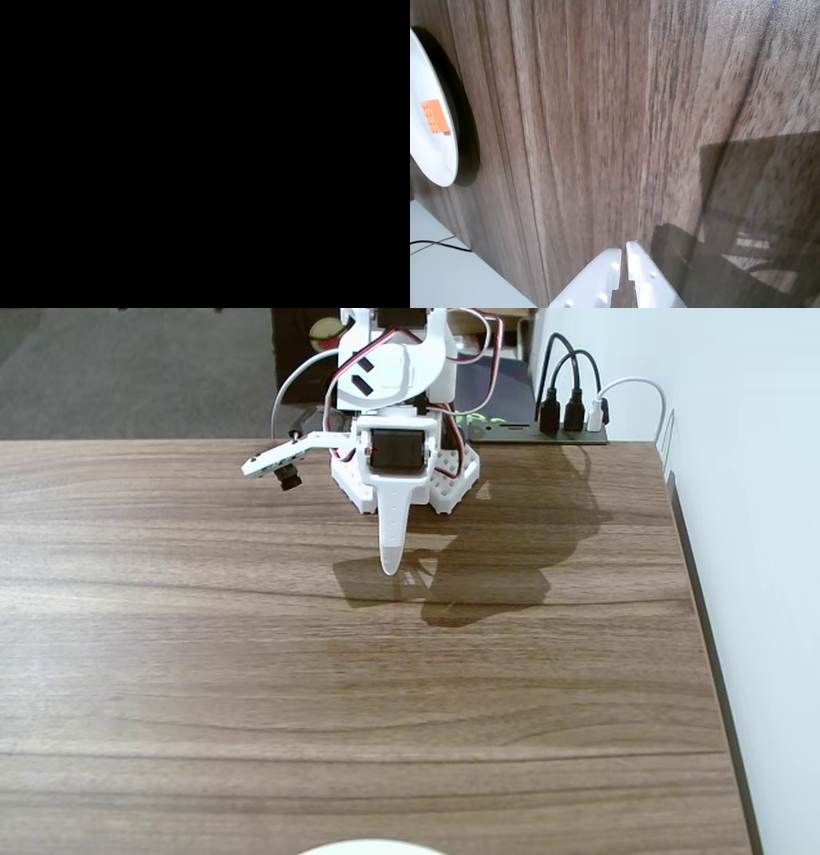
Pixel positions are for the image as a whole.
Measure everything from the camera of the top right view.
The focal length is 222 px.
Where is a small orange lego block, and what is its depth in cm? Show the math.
Pixel: (435, 117)
Opposite edges: (429, 100), (440, 132)
Apparent size = √((440 - 429)² + (132 - 100)²) = 34 px
Actual size ≈ 3.5 cm
Depth = focal length · actual size / apparent size = 222 · 3.5 / 34 = 22.9 cm
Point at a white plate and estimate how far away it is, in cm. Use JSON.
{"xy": [443, 164], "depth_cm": 28.8}
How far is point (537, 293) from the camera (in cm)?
27.6
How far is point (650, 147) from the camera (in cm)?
12.2
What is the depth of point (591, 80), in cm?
13.1
